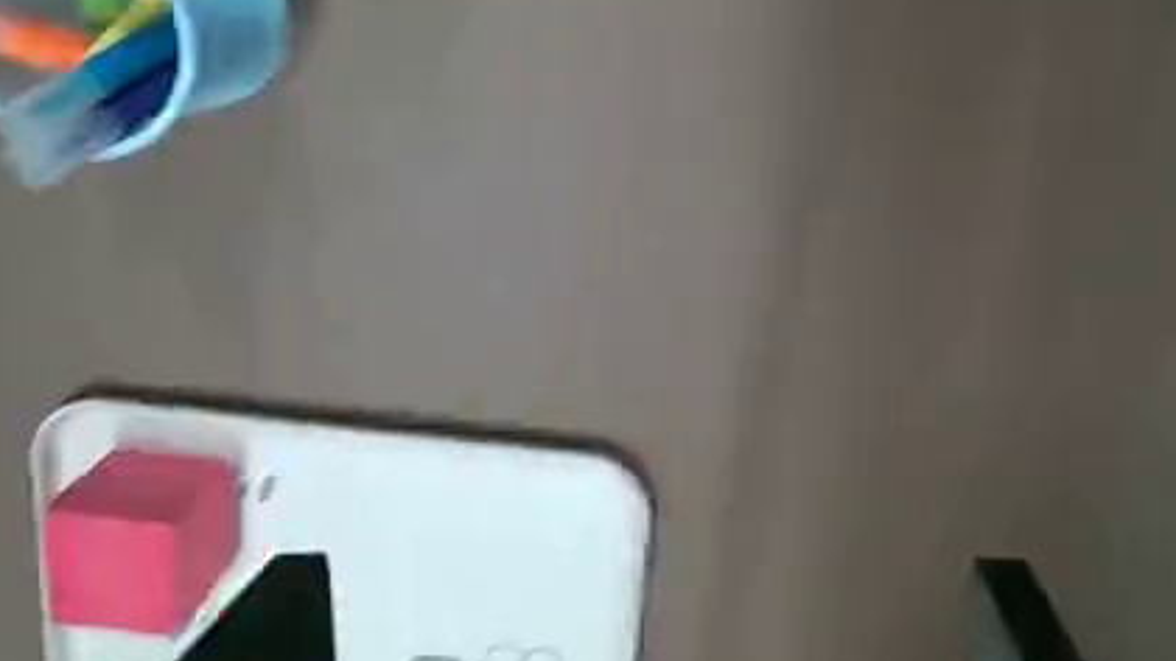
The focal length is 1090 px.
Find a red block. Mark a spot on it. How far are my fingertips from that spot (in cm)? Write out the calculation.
Where the fingertips would meet: at (658, 575), depth ~ 15.6 cm
Red block: at (141, 536), depth ~ 48.1 cm
Forward = object depth - fingertip depth = 48.1 - 15.6 = 32.5 cm
Right of the fingertips ~ -24.8 cm
Down from the fingertips ~ 8.9 cm
Straight-line distance = sqrt(forward**2 + right**2 + down**2) = sqrt(32.5**2 + (-24.8)**2 + 8.9**2) = 41.8 cm
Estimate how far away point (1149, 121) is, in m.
0.494
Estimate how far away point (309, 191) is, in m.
0.506
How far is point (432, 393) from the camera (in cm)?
53.2
